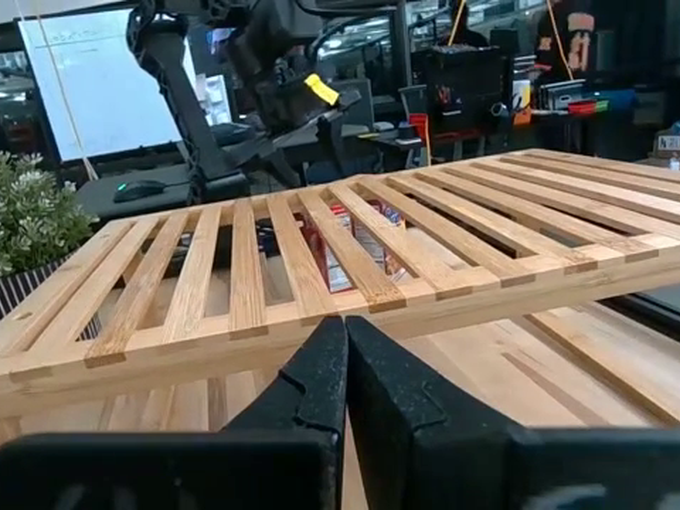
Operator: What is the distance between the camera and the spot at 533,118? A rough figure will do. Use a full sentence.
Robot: The range from the camera to the spot at 533,118 is 2.2 m.
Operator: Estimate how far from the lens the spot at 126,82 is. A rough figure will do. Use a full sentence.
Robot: From the viewpoint of this photo, the spot at 126,82 is 3.0 m away.
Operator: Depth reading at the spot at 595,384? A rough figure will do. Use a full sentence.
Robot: From the viewpoint of this photo, the spot at 595,384 is 0.4 m away.
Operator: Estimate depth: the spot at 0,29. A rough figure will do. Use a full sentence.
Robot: From the viewpoint of this photo, the spot at 0,29 is 2.8 m away.
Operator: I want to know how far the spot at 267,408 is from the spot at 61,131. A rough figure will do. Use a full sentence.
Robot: Measured in 3D, the distance from the spot at 267,408 to the spot at 61,131 is 3.6 m.
